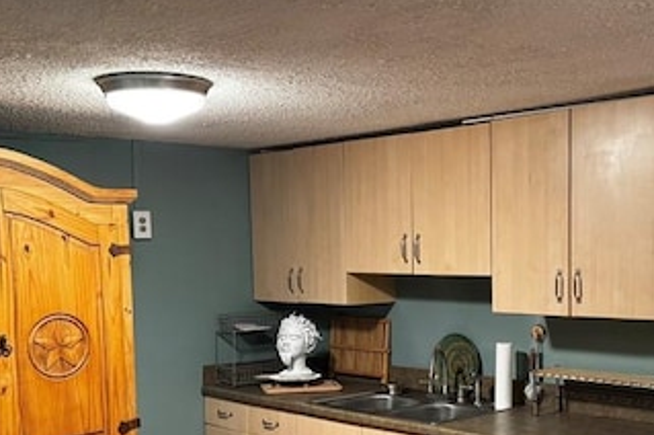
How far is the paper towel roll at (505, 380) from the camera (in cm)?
385.4
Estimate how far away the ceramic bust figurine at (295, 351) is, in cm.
462.1
